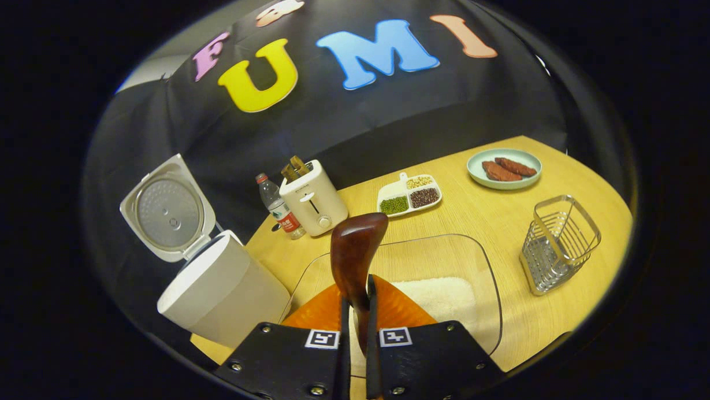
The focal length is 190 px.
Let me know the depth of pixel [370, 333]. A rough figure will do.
Roughly 67 millimetres
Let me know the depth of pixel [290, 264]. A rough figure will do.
Roughly 419 millimetres
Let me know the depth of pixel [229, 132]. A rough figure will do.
Roughly 575 millimetres
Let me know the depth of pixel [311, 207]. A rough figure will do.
Roughly 425 millimetres
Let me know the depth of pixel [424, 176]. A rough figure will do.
Roughly 487 millimetres
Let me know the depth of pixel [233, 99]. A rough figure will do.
Roughly 502 millimetres
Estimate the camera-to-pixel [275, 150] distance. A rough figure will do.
Roughly 619 millimetres
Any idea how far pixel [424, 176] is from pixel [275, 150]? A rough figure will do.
Roughly 521 millimetres
